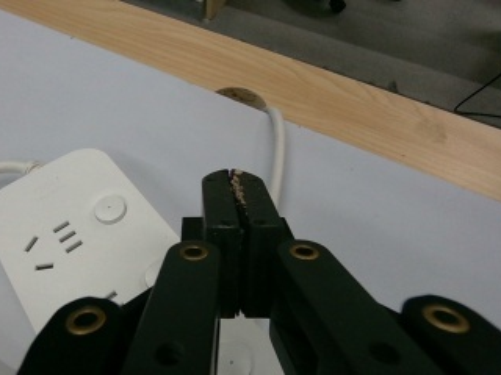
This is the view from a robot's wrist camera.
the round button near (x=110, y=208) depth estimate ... 0.16 meters
